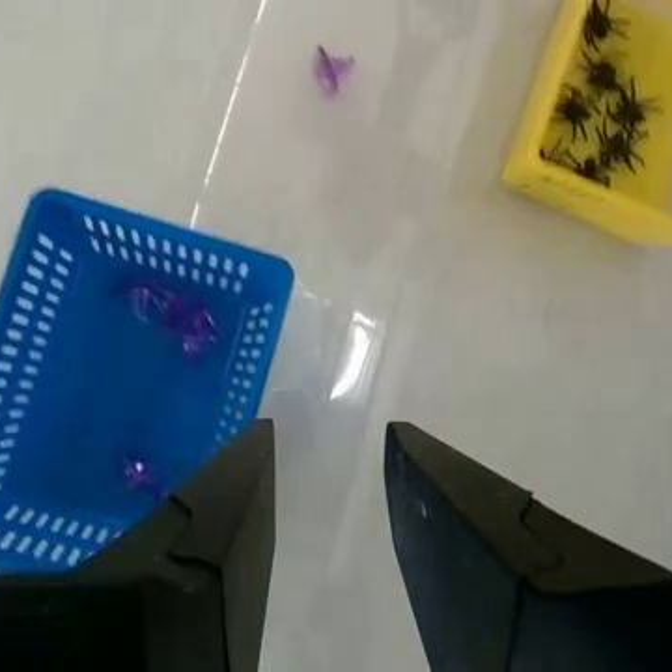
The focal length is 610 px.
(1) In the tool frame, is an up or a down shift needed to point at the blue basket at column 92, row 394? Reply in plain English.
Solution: For pointing at the blue basket at column 92, row 394, the required vertical shift in the gripper frame is down.
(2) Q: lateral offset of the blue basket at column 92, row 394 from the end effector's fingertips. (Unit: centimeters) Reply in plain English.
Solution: Laterally, the blue basket at column 92, row 394 lies away from the gripper tips by 10.2 centimeters to the left.
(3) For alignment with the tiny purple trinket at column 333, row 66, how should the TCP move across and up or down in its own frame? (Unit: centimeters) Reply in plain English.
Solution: The alignment correction needed for the tiny purple trinket at column 333, row 66 in the gripper's own frame is 1.8 centimeters to the right and 8.4 centimeters up.
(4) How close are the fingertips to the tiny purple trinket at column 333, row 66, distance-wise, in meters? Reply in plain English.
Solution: The distance separating the tiny purple trinket at column 333, row 66 from the fingertips is 0.271 meters.
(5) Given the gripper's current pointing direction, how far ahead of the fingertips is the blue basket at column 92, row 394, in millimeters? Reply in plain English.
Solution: Ignoring sideways offset, the blue basket at column 92, row 394 is ahead of the fingertips along the gripper's axis by 172 millimeters.
